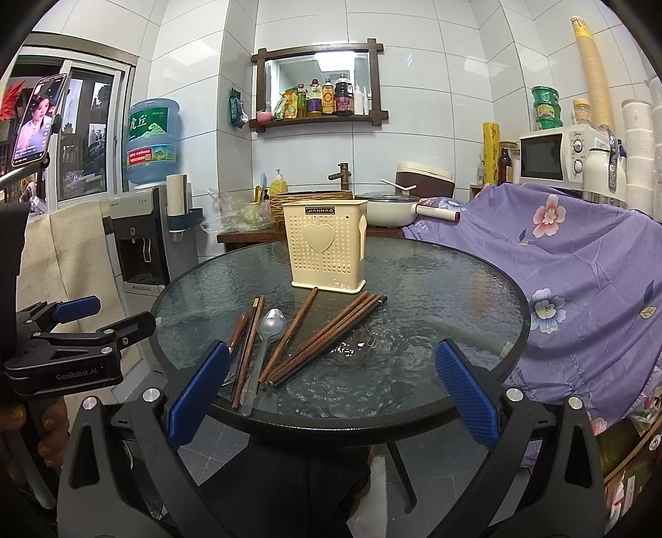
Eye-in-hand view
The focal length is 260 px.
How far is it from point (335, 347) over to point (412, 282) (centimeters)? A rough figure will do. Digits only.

25

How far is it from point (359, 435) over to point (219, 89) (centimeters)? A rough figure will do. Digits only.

132

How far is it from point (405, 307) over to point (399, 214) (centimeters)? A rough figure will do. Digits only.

65

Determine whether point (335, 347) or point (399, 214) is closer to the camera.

point (335, 347)

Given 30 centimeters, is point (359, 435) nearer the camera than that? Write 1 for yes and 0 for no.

1

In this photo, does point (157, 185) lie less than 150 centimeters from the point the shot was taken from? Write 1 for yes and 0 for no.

1

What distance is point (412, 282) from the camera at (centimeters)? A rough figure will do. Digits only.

49

